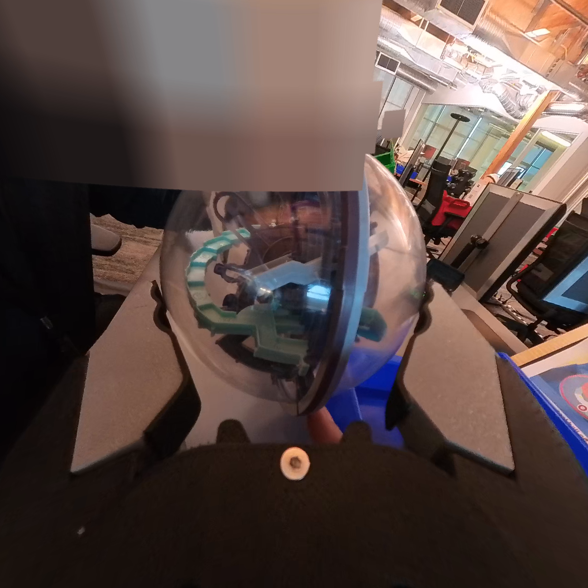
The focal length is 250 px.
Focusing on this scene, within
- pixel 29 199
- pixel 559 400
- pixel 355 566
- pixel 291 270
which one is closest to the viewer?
pixel 355 566

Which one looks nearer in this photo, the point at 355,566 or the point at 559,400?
the point at 355,566

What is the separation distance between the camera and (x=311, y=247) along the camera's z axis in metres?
0.09

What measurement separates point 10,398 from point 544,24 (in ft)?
22.93

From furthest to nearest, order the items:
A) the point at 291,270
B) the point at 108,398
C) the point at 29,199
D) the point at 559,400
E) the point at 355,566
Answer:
1. the point at 559,400
2. the point at 29,199
3. the point at 291,270
4. the point at 108,398
5. the point at 355,566

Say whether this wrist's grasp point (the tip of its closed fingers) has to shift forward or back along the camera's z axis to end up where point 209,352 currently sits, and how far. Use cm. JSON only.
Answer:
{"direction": "back", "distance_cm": 4.3}

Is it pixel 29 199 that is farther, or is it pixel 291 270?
pixel 29 199

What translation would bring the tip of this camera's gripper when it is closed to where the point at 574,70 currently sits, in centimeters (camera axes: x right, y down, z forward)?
(469.1, -372.7, 397.9)

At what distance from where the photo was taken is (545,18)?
12.578 ft

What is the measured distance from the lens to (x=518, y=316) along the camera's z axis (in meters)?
2.52

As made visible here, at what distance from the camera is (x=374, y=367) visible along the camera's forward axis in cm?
11.5

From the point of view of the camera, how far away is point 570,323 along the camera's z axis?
5.566ft

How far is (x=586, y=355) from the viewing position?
262mm

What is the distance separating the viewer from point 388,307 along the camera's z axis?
0.10m

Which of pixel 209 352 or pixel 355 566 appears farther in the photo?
pixel 209 352

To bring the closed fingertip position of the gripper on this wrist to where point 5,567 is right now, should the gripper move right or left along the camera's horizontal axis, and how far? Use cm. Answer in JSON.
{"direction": "left", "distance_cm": 4.7}

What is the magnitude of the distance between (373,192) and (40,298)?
1.081 feet

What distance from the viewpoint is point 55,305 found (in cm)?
26.9

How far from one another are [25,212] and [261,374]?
27.8 cm

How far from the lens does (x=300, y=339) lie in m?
0.10

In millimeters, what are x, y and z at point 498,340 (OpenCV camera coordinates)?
(428, 97, 517)

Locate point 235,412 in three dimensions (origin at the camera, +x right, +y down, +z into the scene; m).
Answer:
(-0.057, 0.116, 0.243)

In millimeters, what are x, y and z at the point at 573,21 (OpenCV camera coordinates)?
(4058, -3955, 3582)

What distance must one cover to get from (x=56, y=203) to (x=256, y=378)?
284mm

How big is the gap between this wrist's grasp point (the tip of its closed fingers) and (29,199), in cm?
25.7

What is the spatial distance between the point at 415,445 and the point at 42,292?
1.149 feet
